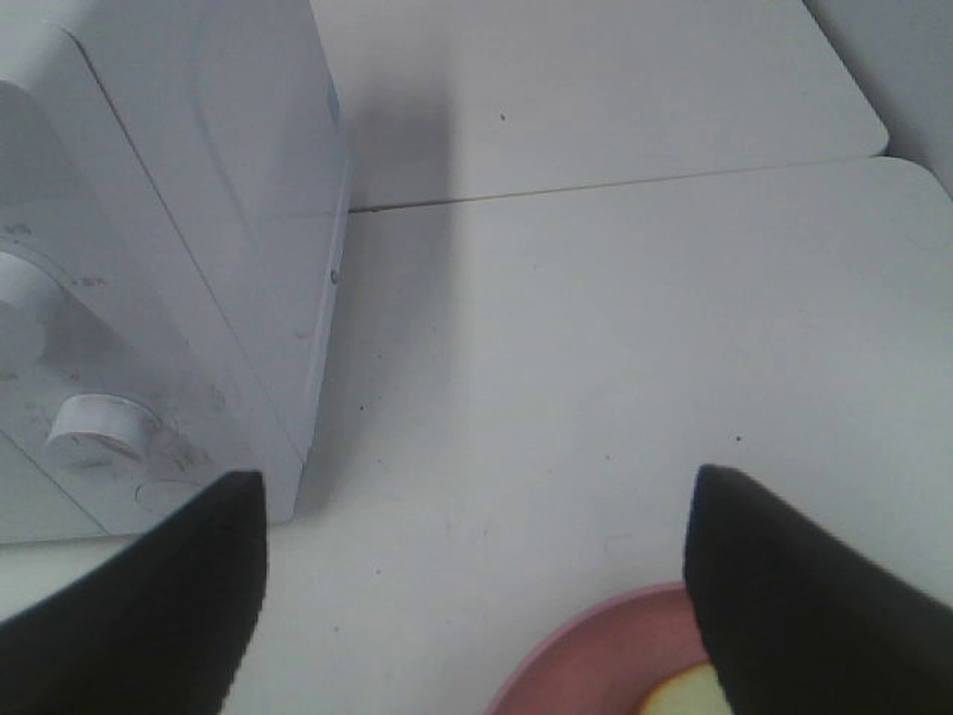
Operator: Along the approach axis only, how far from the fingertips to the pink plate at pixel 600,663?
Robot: Roughly 5.4 inches
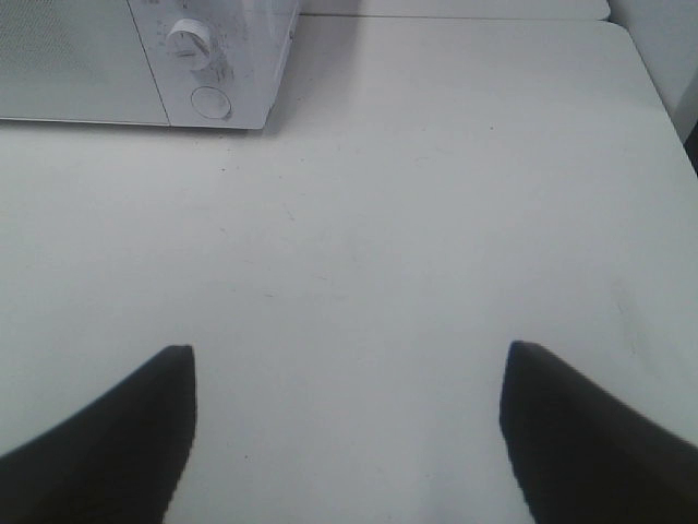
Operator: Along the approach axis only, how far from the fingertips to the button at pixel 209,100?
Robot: Roughly 16.5 inches
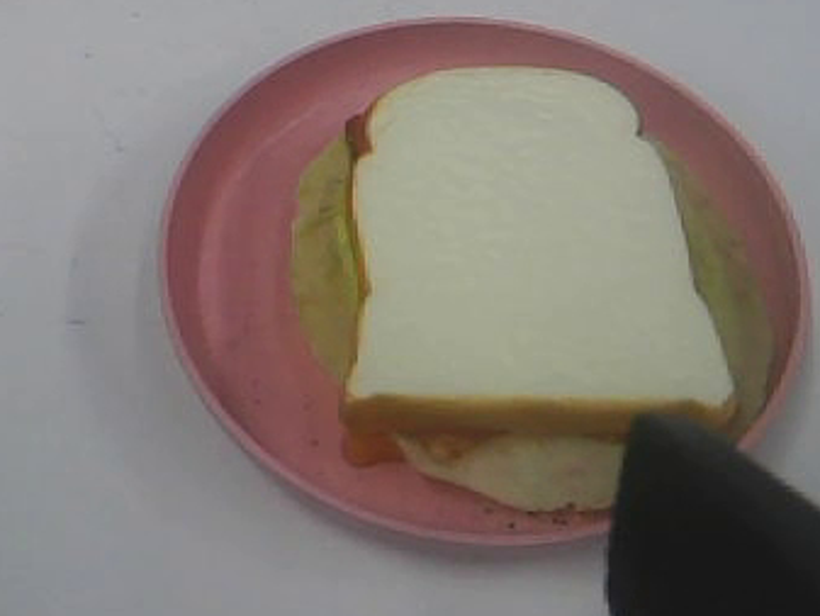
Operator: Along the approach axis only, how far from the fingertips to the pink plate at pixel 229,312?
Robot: Roughly 10.7 inches
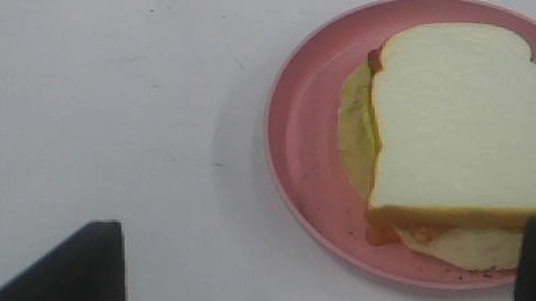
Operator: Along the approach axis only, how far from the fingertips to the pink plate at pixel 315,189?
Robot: Roughly 10.0 inches
